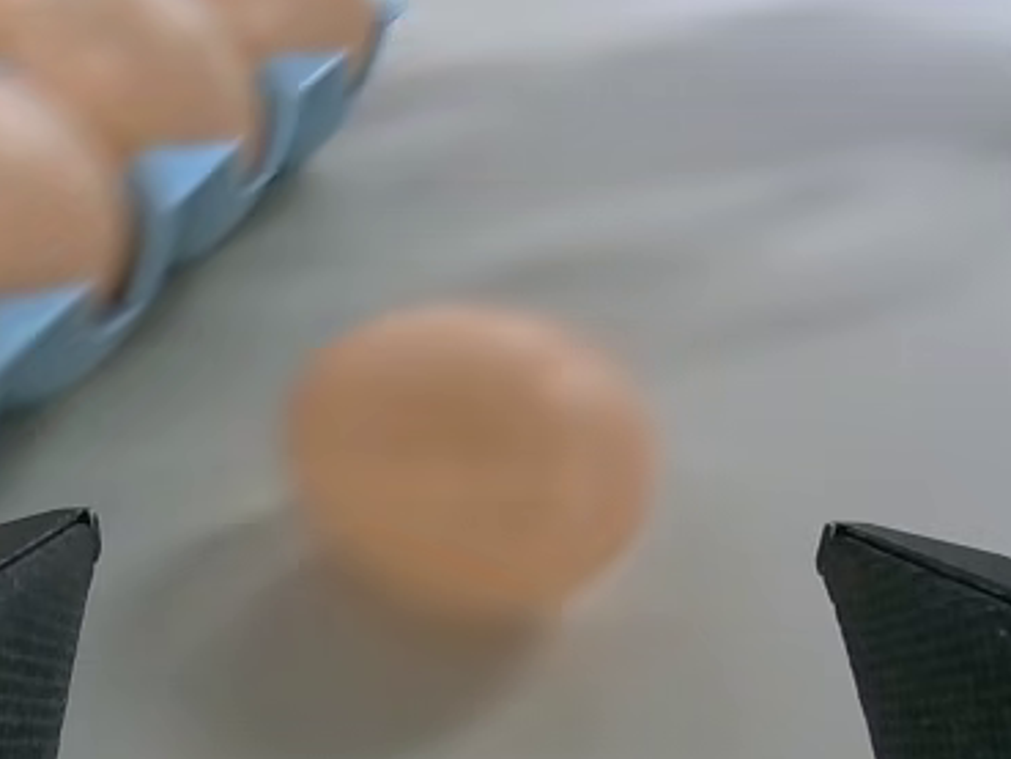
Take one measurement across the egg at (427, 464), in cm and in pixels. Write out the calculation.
Real size ≈ 4.9 cm
Edges: (289, 464), (653, 464)
Size in pixels = 653 - 289 = 364 px
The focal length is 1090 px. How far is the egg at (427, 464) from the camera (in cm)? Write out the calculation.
Distance from the camera = focal length * real size / size in pixels = 1090 * 4.9 / 364 = 14.7 cm
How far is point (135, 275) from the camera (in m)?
0.184
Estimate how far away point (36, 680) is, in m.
0.085
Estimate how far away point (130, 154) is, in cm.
19.0
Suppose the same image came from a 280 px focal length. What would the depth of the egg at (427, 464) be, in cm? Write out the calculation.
Distance from the camera = focal length * real size / size in pixels = 280 * 4.9 / 364 = 3.8 cm
